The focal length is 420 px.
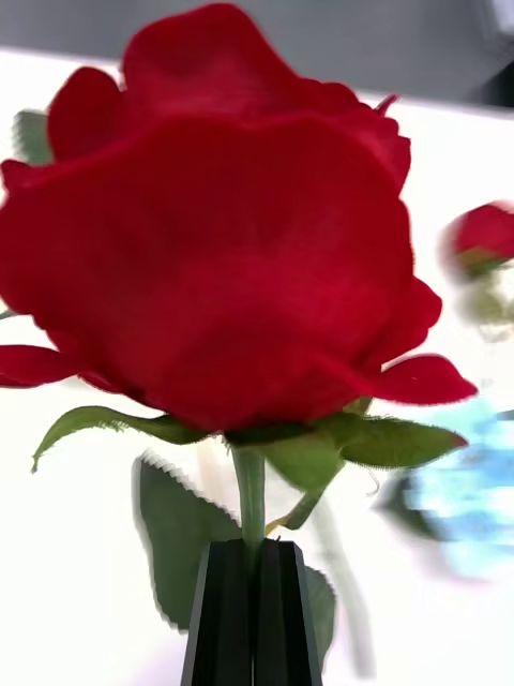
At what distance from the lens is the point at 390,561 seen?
0.371 metres

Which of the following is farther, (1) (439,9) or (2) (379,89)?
(1) (439,9)

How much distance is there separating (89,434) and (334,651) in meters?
0.259

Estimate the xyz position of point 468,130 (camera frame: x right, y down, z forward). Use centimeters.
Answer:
(28.4, -28.3, 55.2)

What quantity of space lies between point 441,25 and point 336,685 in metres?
2.568

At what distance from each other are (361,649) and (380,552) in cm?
7.6

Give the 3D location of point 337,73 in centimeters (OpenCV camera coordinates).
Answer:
(32.4, -105.4, 162.4)

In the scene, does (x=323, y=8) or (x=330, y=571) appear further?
(x=323, y=8)

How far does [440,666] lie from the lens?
1.220 feet

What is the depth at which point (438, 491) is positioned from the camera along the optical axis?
33.4cm

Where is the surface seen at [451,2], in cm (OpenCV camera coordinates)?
(96.8, -167.9, 204.8)

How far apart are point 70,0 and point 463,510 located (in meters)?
1.519

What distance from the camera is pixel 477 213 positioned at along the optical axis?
17.59 inches

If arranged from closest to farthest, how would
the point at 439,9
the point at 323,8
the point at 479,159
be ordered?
the point at 479,159
the point at 323,8
the point at 439,9

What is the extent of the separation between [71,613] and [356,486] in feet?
0.778

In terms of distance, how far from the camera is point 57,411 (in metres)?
0.283

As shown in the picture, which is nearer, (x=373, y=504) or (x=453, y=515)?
(x=453, y=515)

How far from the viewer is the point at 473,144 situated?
21.69 inches

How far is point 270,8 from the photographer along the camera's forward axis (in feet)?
5.034

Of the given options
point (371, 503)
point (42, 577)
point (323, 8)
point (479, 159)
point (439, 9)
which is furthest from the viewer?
point (439, 9)

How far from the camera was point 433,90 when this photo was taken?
185.5 centimetres

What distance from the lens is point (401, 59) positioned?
180.3 centimetres
